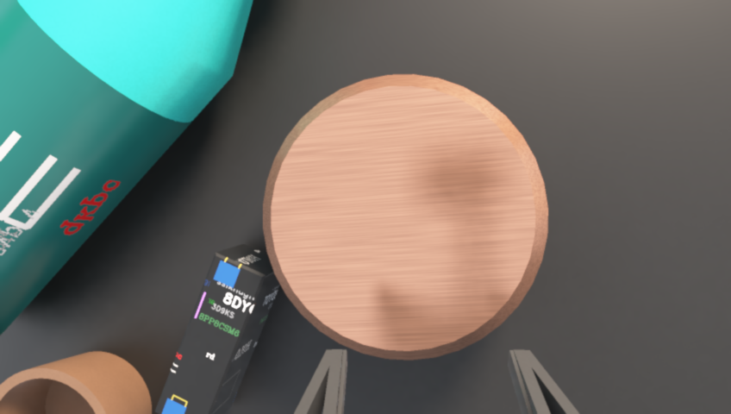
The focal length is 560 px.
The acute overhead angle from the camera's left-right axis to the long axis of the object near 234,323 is 68°.
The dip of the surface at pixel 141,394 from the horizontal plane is 83°.
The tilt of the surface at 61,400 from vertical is 90°.
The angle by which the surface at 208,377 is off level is 0°.
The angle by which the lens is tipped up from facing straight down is 10°.
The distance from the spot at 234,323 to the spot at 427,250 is 69mm.
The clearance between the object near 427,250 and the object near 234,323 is 5mm.
